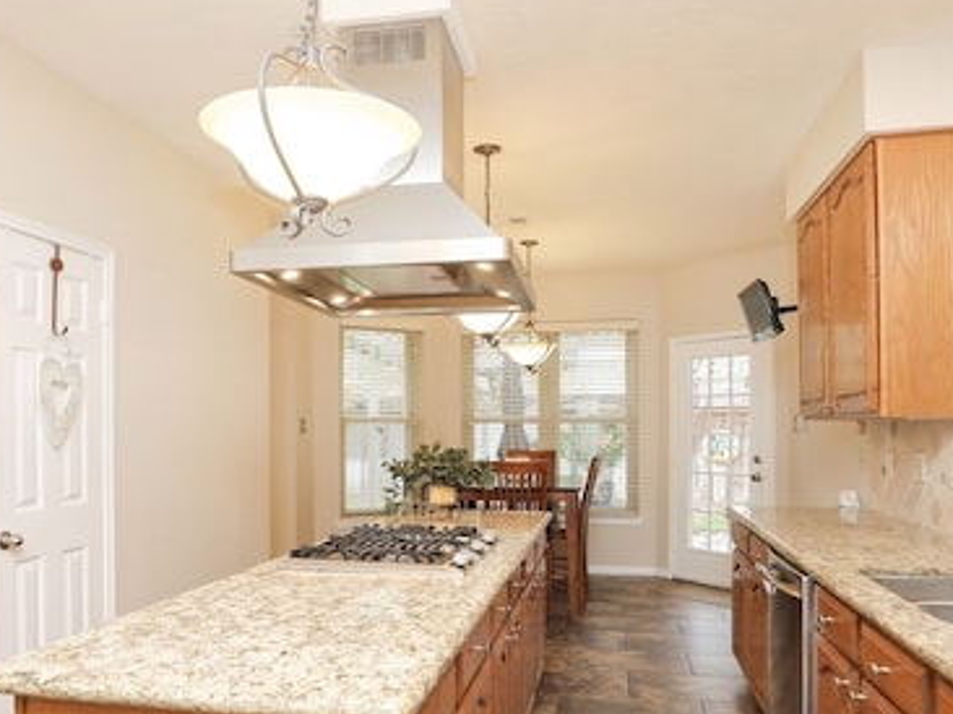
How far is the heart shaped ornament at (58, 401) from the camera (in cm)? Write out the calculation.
Edge pixels: (60, 353), (60, 448)
True size: about 36.3 cm
Size in the image = 448 - 353 = 95 px
Focal length: about 780 px
Distance from the camera = focal length * true size / size in the image = 780 * 36.3 / 95 = 298.0 cm
